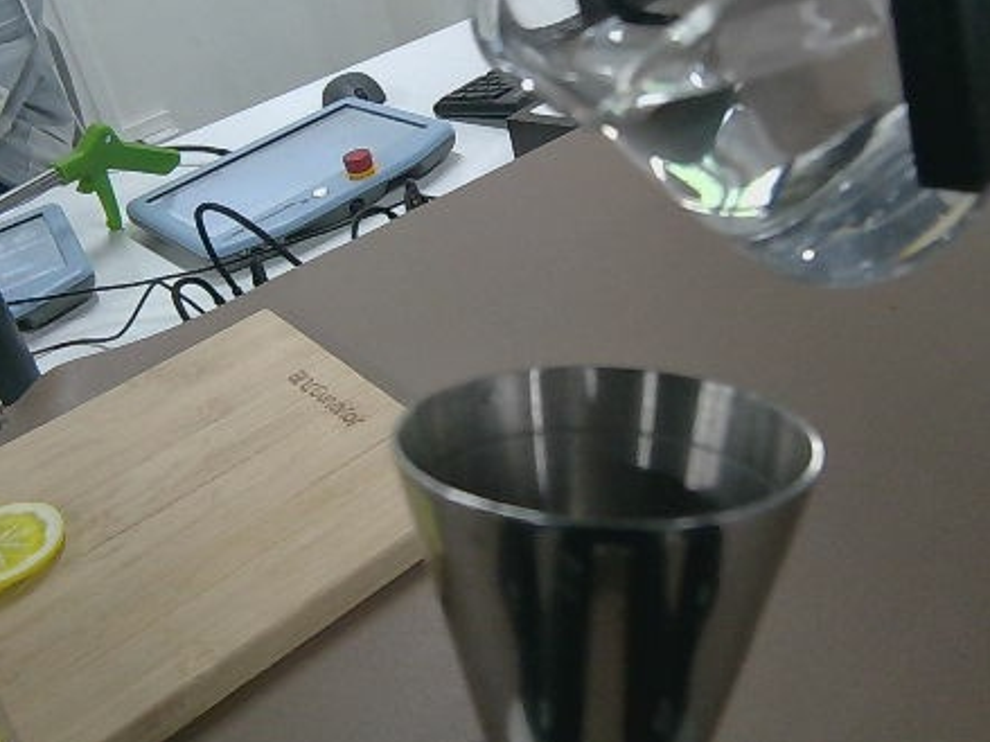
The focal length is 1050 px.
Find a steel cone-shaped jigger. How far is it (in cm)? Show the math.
Location: (621, 596)
Opposite edges: (434, 571), (774, 571)
Apparent size = 774 - 434 = 340 px
Real size ~ 3.5 cm
Distance from the camera = focal length * real size / apparent size = 1050 * 3.5 / 340 = 10.8 cm
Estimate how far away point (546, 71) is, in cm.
15.0
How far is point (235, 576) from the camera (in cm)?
44.0
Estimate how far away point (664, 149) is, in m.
0.147
